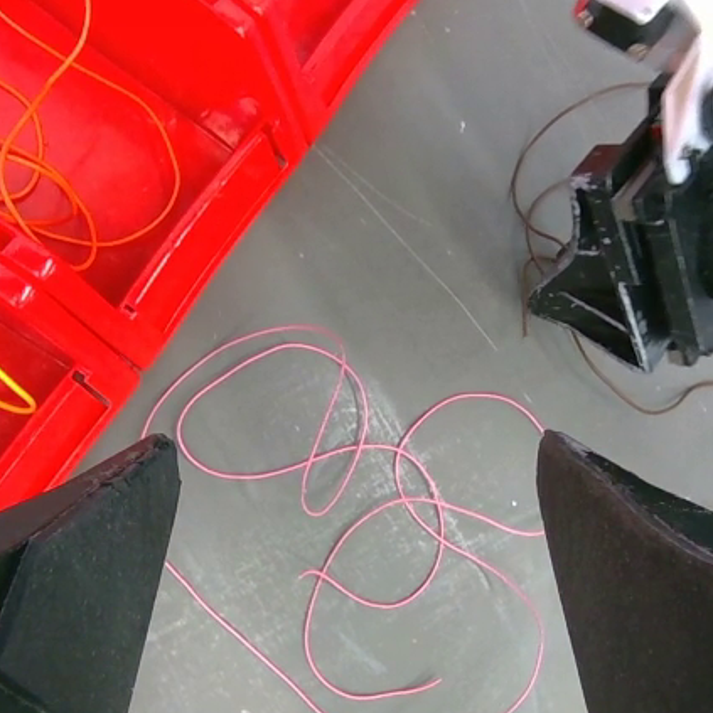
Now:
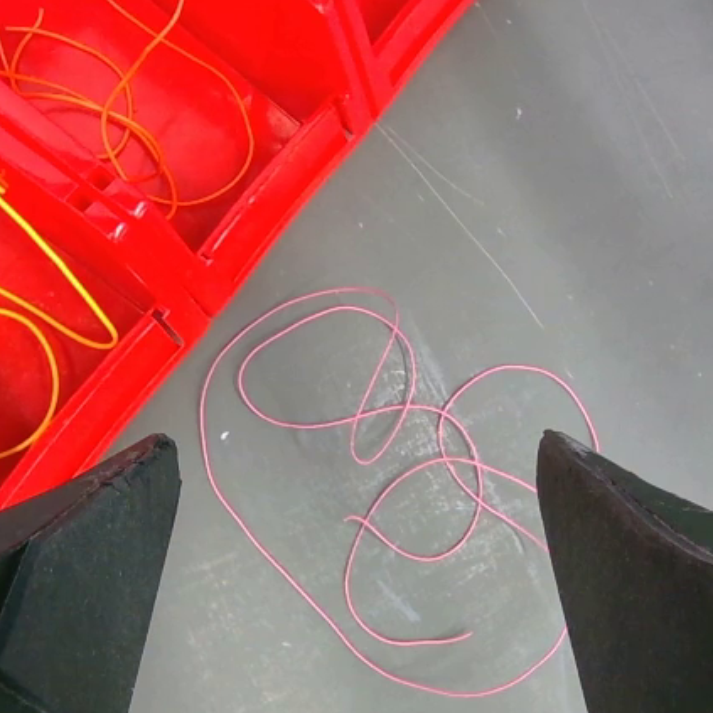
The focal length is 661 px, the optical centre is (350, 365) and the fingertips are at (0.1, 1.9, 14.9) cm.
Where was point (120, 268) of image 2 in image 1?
[30, 332]
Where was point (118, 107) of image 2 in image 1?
[25, 141]
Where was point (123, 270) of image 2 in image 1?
[34, 333]
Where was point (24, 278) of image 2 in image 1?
out of view
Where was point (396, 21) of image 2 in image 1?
[329, 36]
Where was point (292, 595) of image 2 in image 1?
[248, 659]
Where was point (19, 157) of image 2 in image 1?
out of view
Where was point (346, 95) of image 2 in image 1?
[276, 121]
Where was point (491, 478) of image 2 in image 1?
[452, 515]
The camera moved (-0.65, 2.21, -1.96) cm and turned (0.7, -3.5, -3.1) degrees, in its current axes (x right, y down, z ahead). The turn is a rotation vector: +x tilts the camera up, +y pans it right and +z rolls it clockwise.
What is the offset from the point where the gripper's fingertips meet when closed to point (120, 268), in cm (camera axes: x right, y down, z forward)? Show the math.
In image 1: (30, 332)
Lens distortion: small
Corrected for the turn = (30, 332) rotated by (-0.7, 3.5, 3.1) degrees = (81, 325)
Disparity in y = 325 - 268 = 57 px
Pixels from centre = 325 - 365 = -40 px
Depth = (focal length * move down - pixels from centre * move ahead) / disparity = (661 * 2.21 - (-40) * (-1.96)) / 57 = (1460.81 - 78.4) / 57 = 1382.41 / 57 = 24.3 cm
Right of the camera = (x - centre x) * depth / focal length = (120 - 350) * 24.3 / 661 = -8.5 cm
Down from the camera = (y - centre y) * depth / focal length = (268 - 365) * 24.3 / 661 = -3.6 cm
From the fingertips = (right, down, depth) - fingertips = (-8.5, -3.6, 24.3) - (0.1, 1.9, 14.9) = (-8.6, -5.5, 9.4) cm
Would the fingertips close on that exact spot? no
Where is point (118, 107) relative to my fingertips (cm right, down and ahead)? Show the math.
In image 1: (25, 141)
Lens distortion: small
Corrected for the turn = (25, 141) rotated by (-0.7, 3.5, 3.1) degrees = (87, 140)
Disparity in y = 140 - 107 = 33 px
Pixels from centre = 140 - 365 = -225 px
Depth = (focal length * move down - pixels from centre * move ahead) / disparity = (661 * 2.21 - (-225) * (-1.96)) / 33 = (1460.81 - 441) / 33 = 1019.81 / 33 = 30.9 cm
Right of the camera ≈ -11.0 cm
Down from the camera ≈ -12.2 cm
From the fingertips = (right, down, depth) - fingertips = (-11.0, -12.2, 30.9) - (0.1, 1.9, 14.9) = (-11.1, -14.1, 16.0) cm
Would the fingertips close on that exact spot? no
